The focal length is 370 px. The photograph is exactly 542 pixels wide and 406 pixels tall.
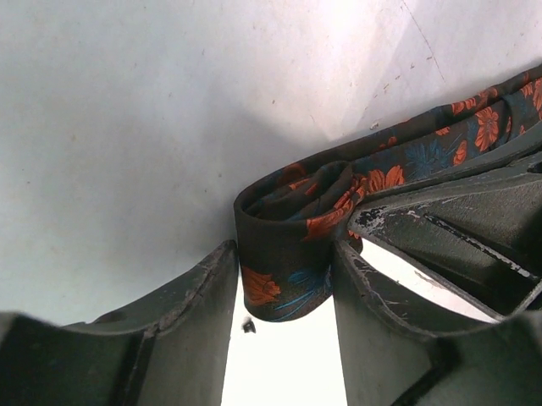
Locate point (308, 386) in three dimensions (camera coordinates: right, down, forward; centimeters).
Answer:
(2.4, 11.5, 22.6)

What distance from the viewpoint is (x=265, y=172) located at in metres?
0.156

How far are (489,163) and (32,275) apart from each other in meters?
0.177

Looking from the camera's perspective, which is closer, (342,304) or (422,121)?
(342,304)

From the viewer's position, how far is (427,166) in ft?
0.719

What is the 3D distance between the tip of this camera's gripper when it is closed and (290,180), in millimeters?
31

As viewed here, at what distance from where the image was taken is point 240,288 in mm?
165

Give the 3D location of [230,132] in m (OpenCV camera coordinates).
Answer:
(-0.015, -0.027, 0.139)

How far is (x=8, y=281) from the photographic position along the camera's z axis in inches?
4.12

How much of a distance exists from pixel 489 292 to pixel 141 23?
16.8cm

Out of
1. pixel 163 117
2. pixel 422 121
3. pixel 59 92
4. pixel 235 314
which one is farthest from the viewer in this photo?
pixel 422 121

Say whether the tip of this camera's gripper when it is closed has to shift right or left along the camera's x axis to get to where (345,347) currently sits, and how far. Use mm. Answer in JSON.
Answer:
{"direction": "right", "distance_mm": 20}

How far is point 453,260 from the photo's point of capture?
0.512ft

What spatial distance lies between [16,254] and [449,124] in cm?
24.5

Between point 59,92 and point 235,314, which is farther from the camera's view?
point 235,314

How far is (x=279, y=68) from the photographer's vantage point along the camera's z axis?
0.146 m

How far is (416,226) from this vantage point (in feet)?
0.511

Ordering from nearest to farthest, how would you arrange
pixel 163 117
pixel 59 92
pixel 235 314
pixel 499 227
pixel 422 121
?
pixel 59 92
pixel 163 117
pixel 499 227
pixel 235 314
pixel 422 121

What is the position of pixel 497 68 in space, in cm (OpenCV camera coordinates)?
(18.6, -11.1, 28.9)

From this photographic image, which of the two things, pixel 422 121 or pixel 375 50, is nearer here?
pixel 375 50

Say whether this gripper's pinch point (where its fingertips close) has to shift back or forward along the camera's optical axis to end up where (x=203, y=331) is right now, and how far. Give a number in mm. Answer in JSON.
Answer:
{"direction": "back", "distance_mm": 51}

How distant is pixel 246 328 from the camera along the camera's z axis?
174mm

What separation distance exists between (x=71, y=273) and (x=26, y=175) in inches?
1.31

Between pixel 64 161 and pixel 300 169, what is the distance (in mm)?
94

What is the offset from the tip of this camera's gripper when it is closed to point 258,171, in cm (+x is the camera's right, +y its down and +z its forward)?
(-0.8, -3.1, 0.4)

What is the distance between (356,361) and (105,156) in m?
0.094

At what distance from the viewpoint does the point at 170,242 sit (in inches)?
5.32
